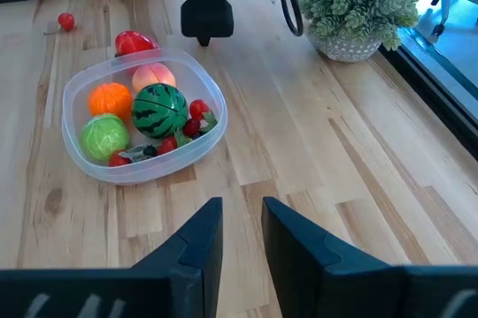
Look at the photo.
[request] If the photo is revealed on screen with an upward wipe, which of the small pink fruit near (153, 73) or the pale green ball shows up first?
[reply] the pale green ball
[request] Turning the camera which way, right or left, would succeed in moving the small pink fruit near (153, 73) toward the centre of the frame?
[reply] left
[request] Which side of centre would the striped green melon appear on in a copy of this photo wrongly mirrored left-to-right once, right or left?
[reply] right
